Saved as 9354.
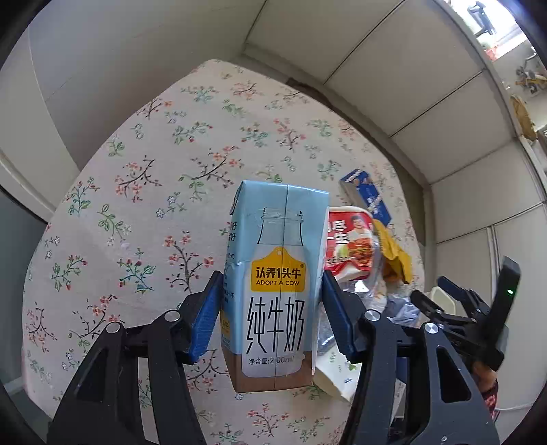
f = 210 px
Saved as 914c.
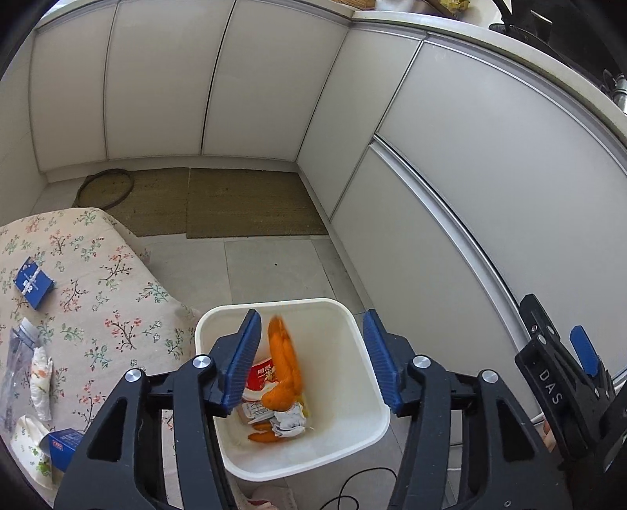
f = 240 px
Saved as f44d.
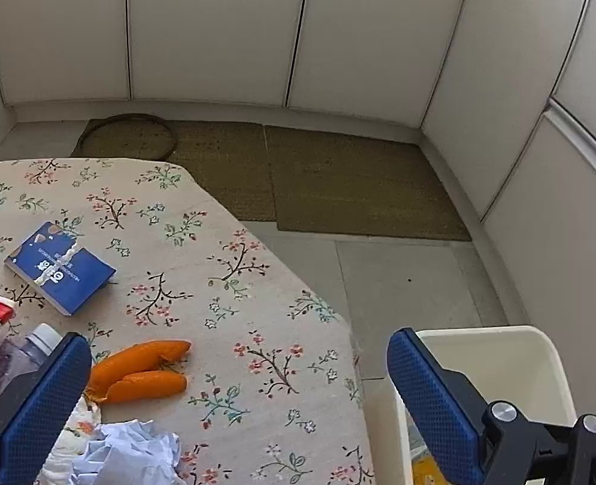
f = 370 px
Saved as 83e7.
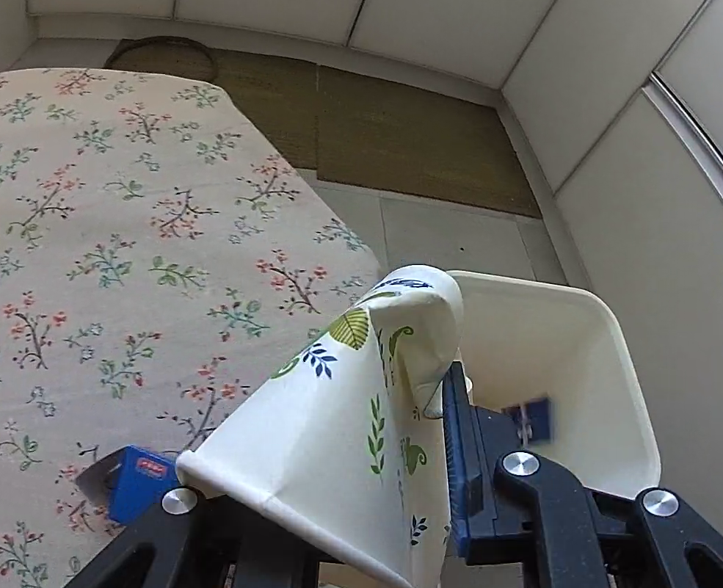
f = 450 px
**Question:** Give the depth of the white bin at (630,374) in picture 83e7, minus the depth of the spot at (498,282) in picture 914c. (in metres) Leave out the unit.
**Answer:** 0.08

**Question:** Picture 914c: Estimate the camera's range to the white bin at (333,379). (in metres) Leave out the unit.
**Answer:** 0.39

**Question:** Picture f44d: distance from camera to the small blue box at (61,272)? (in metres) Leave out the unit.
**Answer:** 0.26

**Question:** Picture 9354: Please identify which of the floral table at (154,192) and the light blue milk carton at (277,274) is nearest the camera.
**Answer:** light blue milk carton

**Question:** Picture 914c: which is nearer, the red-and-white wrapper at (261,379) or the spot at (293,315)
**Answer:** spot at (293,315)

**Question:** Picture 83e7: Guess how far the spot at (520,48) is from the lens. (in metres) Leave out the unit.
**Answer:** 0.92

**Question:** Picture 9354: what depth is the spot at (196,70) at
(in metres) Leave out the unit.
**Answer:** 0.27

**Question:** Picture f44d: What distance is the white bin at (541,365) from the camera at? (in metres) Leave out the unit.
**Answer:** 0.34

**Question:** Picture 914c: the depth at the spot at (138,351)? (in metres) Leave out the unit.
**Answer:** 0.22

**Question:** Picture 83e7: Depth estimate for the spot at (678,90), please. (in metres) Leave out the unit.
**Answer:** 0.52

